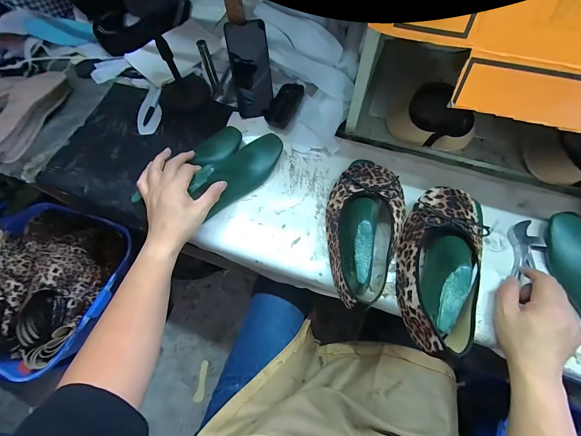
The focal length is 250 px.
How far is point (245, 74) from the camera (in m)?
0.510
